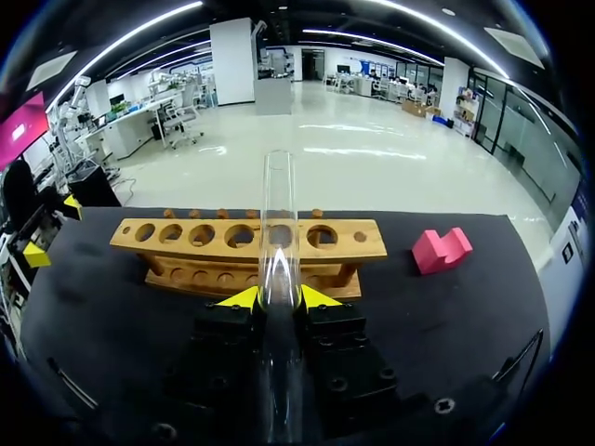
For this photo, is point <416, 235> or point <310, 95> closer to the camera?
Point <416, 235>.
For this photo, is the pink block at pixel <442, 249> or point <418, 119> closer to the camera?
The pink block at pixel <442, 249>.
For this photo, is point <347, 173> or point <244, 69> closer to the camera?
Point <347, 173>.
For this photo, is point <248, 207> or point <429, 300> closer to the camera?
Point <429, 300>.
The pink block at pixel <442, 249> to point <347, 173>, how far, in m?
Best guess: 1.84 meters.
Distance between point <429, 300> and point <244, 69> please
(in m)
Roughly 5.12 meters in a straight line.
